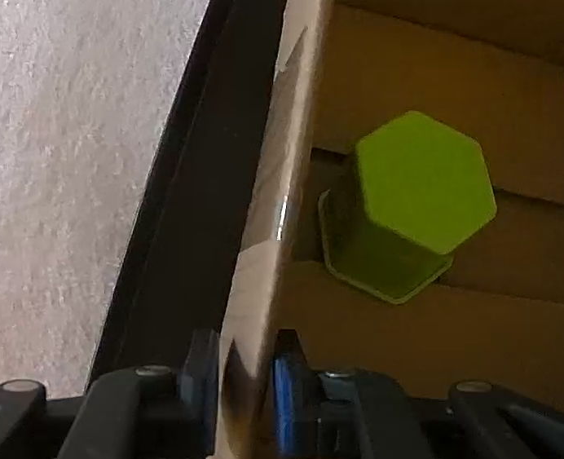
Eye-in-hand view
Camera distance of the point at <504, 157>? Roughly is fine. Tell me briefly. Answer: The scene depth at the point at <504, 157> is 24 centimetres.
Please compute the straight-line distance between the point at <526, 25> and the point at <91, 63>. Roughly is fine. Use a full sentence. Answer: The segment joining the point at <526, 25> and the point at <91, 63> has a length of 19 centimetres.
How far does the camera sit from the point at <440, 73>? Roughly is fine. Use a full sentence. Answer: The distance between the camera and the point at <440, 73> comes out to 24 centimetres.
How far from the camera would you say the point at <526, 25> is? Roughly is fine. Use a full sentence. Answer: The z-distance from the camera to the point at <526, 25> is 23 centimetres.
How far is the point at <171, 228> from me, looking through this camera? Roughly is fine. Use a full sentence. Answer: The picture puts the point at <171, 228> at a depth of 23 centimetres.
